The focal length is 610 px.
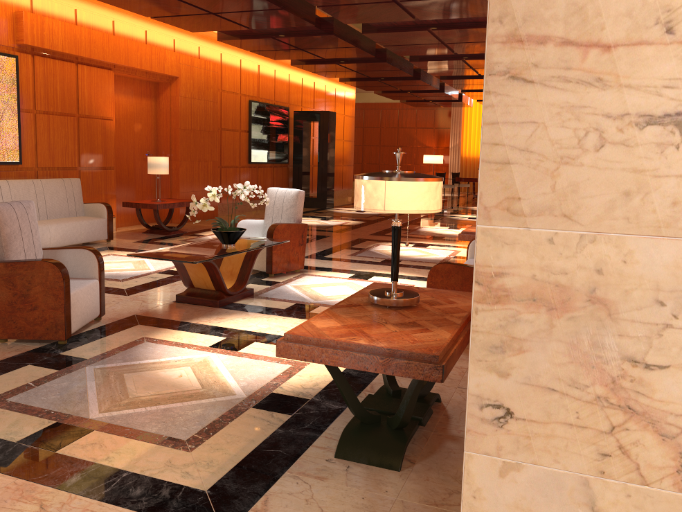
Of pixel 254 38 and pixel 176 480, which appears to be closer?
pixel 176 480

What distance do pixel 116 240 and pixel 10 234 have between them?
16.9 ft

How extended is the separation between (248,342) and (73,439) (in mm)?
1679

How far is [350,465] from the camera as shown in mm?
2763

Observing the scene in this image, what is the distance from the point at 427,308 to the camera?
314 cm

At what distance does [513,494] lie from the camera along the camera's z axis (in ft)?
5.26

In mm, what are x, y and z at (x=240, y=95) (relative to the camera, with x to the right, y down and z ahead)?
(-2249, -3599, 13620)

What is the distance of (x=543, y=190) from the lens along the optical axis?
1.47 m

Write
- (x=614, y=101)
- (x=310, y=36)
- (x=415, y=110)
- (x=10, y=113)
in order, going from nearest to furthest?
(x=614, y=101)
(x=10, y=113)
(x=310, y=36)
(x=415, y=110)

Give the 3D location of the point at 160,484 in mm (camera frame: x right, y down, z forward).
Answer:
(-741, 940, 2571)

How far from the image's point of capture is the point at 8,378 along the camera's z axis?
368 cm

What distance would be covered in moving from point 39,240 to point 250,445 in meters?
2.81

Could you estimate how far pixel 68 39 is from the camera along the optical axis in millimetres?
8782

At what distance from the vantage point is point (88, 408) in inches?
130

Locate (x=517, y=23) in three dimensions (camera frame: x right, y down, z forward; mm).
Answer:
(419, -550, 1433)

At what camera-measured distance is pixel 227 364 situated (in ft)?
13.2

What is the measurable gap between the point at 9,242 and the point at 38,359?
35.7 inches

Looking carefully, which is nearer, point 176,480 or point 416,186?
point 176,480

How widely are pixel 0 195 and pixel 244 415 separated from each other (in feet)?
20.2

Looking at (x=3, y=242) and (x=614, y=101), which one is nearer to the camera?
(x=614, y=101)

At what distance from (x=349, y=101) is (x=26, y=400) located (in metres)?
17.6

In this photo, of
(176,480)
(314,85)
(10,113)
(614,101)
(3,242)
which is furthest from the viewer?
(314,85)

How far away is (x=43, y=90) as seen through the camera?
8.65 m
